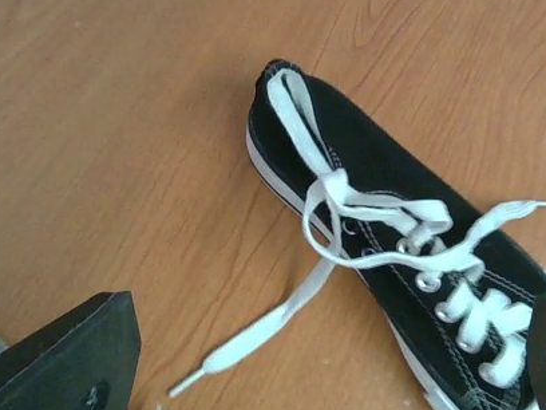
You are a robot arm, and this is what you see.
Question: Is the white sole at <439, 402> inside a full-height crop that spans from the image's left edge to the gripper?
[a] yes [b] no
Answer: [b]

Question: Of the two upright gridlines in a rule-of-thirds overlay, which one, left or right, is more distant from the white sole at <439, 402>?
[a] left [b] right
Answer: [a]

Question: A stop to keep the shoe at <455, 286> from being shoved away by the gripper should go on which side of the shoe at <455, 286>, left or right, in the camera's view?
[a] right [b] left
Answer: [a]

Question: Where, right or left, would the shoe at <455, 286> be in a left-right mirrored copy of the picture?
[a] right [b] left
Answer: [b]

